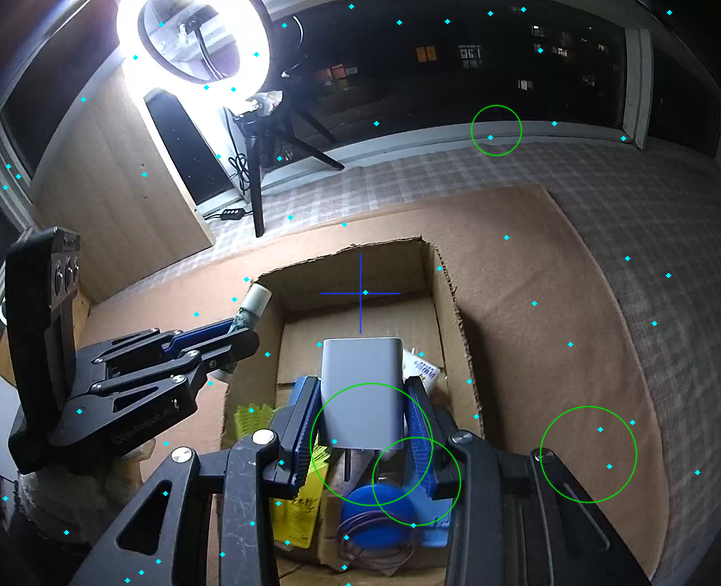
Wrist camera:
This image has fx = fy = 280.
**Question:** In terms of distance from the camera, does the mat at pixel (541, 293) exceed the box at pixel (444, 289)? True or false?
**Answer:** True

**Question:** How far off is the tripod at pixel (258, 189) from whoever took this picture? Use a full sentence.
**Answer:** The estimated depth of the tripod at pixel (258, 189) from the camera is 37.5 cm.

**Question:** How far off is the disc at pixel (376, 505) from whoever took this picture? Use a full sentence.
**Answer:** The z-distance from the camera to the disc at pixel (376, 505) is 14.6 cm.

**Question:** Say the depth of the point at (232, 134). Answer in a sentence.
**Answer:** The camera's distance to the point at (232, 134) comes out to 38.6 cm.

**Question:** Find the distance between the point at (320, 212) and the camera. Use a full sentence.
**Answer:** The image puts the point at (320, 212) at a depth of 39.5 cm.

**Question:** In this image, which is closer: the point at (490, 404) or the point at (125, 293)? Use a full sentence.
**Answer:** Checking the point at (490, 404) against the point at (125, 293), the one with less depth is the point at (490, 404).

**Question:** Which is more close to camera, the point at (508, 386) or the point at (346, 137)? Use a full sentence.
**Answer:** Comparing the point at (508, 386) and the point at (346, 137), the smaller distance from the camera belongs to the point at (508, 386).

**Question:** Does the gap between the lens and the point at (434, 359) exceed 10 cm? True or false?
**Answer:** True

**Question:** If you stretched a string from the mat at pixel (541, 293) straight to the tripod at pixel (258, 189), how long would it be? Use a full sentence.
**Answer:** A straight line from the mat at pixel (541, 293) to the tripod at pixel (258, 189) would be 39.9 cm long.

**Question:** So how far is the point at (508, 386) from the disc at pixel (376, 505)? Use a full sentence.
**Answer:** A string stretched from the point at (508, 386) to the disc at pixel (376, 505) would measure 13.4 cm.

